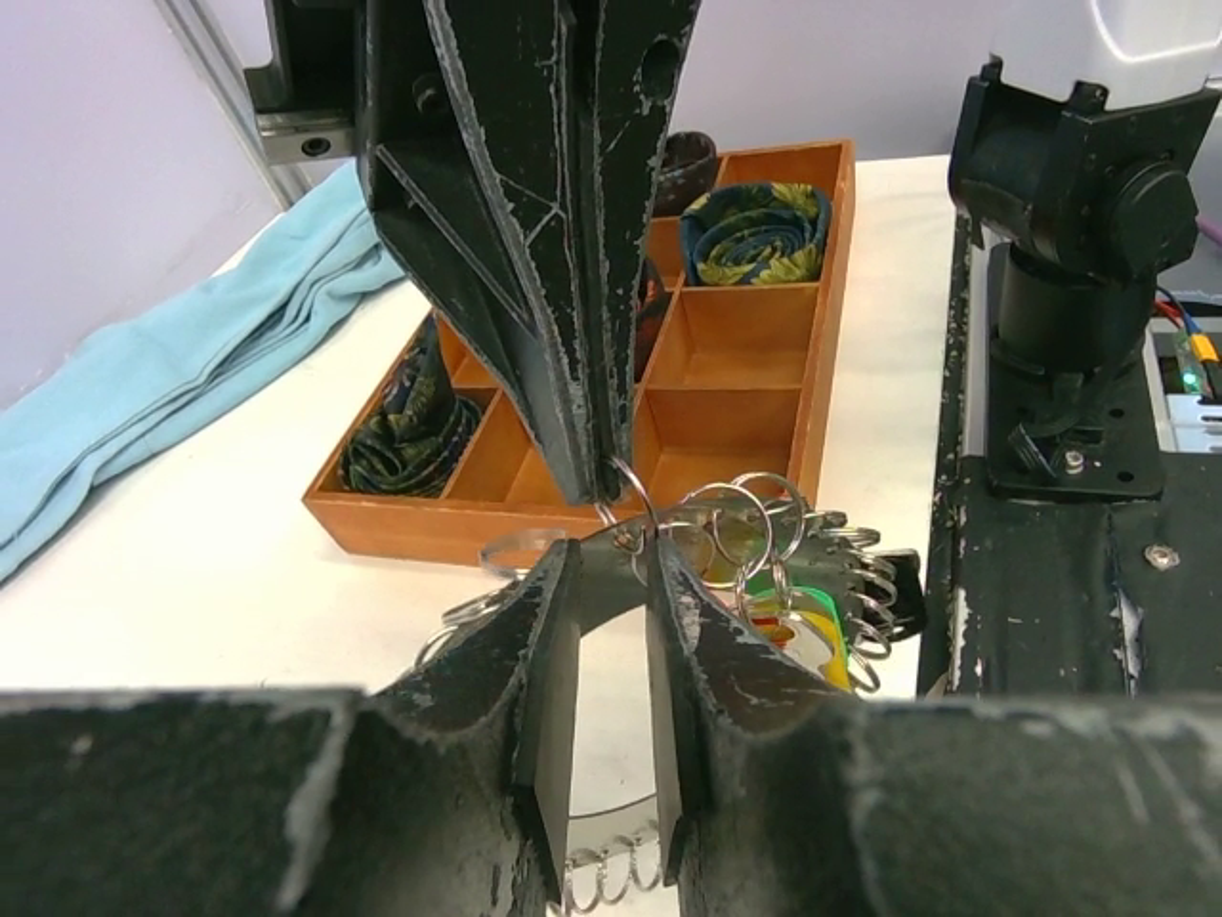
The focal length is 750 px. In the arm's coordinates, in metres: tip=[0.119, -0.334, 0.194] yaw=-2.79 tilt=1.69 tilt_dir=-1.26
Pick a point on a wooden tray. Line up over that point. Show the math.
Wooden tray: at (732, 409)
Going straight down, the gripper lands at: (615, 564)
Offset right in the picture ~ 0.025 m
Offset up in the picture ~ 0.196 m
Picture right, in the arm's axes = (cos(yaw), sin(yaw)) = (cos(-2.79), sin(-2.79)) = (-0.939, -0.344)
Picture up, in the arm's axes = (-sin(yaw), cos(yaw)) = (0.344, -0.939)
Move = offset right * picture right + offset up * picture up = 0.025 * (-0.939, -0.344) + 0.196 * (0.344, -0.939) = (0.044, -0.193) m
New position = tip + move = (0.119, -0.334) + (0.044, -0.193) = (0.163, -0.527) m
Length of the move = sqrt(0.044**2 + (-0.193)**2) = 0.198 m
Lined up already (within 0.02 m)? 0.198 >= 0.02, so no
